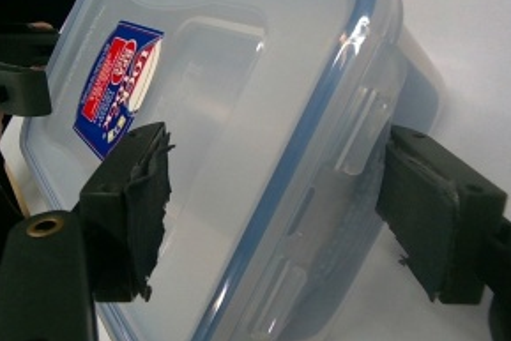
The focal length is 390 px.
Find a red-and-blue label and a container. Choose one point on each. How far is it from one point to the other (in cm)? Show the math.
Red-and-blue label: pixel (119, 80), depth ≈ 14.9 cm
Container: pixel (228, 39), depth ≈ 11.2 cm
Difference across the image ≈ 4.4 cm
Depth difference = 14.9 - 11.2 = 3.7 cm
Straight-line distance = √(difference across the image² + depth difference²) = √(4.4² + 3.7²) = 5.7 cm
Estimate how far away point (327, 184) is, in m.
0.089
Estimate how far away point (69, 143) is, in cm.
16.2
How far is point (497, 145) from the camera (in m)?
0.121
